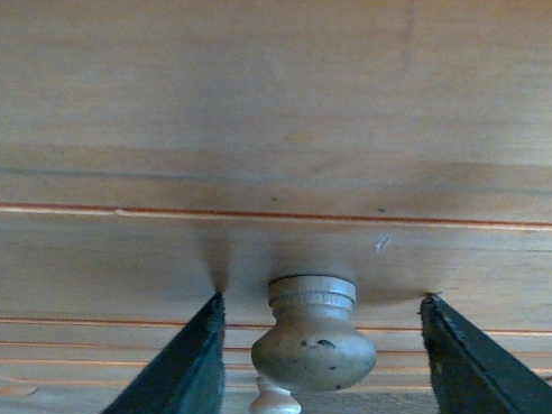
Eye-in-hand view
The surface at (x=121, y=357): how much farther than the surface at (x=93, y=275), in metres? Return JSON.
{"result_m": 0.074}
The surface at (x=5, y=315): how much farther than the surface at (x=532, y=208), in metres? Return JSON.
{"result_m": 0.053}
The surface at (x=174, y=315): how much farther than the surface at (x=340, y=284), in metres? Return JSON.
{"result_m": 0.026}
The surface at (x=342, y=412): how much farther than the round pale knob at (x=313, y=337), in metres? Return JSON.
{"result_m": 0.329}
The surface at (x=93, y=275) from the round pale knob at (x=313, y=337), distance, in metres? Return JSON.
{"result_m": 0.046}
